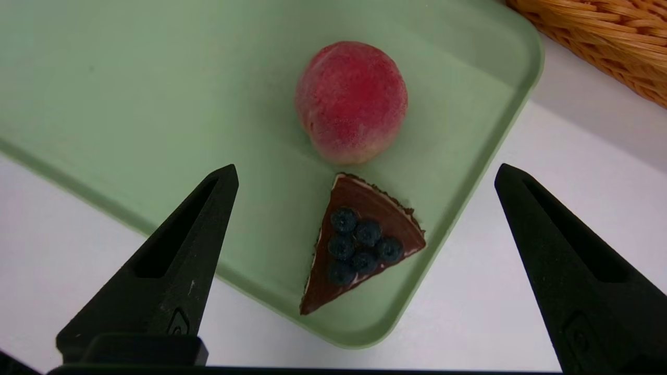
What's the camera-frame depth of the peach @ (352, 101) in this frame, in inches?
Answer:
About 7.0 in from the camera.
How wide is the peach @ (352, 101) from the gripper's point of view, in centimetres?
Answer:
Something like 6.4 cm.
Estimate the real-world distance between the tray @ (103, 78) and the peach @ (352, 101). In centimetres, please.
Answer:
Approximately 20.2 cm.
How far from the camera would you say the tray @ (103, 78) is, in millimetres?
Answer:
Approximately 252 mm.
